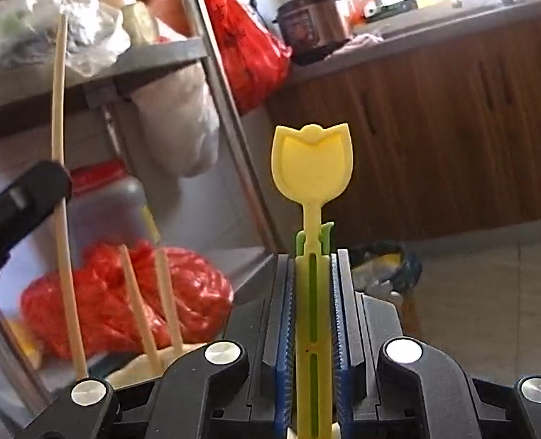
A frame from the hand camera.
point [189, 336] depth (from camera) - 0.6 m.
nearest pick (point [174, 221], point [370, 153]) - Point [174, 221].
point [535, 159] distance from lens - 1.2 m.
camera depth of point [342, 54] - 1.4 m.
